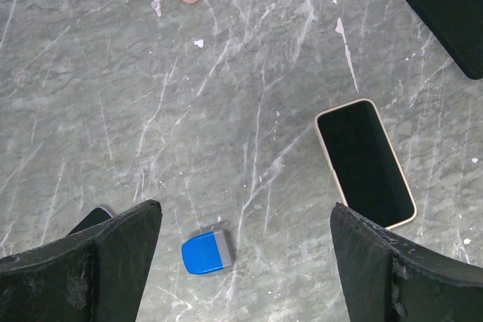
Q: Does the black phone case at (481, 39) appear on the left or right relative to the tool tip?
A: right
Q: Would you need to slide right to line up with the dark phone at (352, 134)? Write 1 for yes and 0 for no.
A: 1
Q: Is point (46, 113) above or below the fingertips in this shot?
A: above
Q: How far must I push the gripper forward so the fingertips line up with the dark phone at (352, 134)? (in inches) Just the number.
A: 7.0
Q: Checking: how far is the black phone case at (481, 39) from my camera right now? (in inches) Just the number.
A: 14.4
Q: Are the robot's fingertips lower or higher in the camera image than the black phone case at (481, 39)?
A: lower
